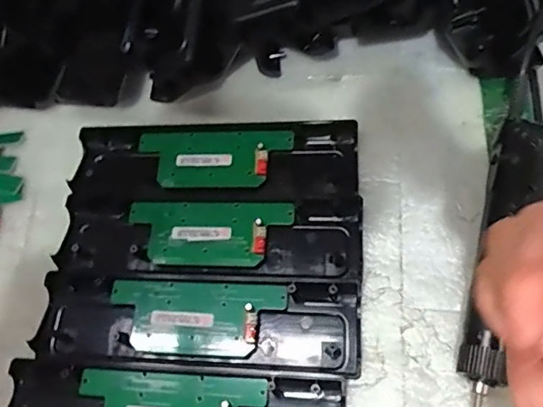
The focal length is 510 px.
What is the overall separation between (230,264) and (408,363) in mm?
151

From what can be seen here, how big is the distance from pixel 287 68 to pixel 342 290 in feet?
0.732

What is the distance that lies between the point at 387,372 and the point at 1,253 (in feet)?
1.093

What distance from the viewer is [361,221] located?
40.6cm

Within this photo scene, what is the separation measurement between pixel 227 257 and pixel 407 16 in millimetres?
242

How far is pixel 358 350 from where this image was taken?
369 mm

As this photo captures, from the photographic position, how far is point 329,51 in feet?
1.554

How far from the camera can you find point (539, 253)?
0.513 ft

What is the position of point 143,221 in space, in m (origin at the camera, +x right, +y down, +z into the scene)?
(-0.108, 0.016, 0.432)

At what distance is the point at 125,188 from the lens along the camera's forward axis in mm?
439

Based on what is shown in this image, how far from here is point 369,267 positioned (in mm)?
399

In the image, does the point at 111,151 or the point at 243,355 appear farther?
the point at 111,151

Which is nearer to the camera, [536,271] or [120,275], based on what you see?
[536,271]

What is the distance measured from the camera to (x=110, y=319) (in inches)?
15.83

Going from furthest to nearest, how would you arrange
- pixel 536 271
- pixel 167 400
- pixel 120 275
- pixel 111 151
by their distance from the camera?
1. pixel 111 151
2. pixel 120 275
3. pixel 167 400
4. pixel 536 271

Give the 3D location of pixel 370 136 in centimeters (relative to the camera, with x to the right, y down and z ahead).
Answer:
(8.5, -5.8, 44.2)

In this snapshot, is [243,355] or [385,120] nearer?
[243,355]

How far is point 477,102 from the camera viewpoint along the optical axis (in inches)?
17.58

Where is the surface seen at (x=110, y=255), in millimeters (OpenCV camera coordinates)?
(-133, 43, 423)

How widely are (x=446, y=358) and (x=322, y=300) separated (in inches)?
3.80

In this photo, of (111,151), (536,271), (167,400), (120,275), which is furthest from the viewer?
(111,151)

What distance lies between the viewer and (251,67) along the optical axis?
49.4cm

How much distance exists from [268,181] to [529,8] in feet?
0.805
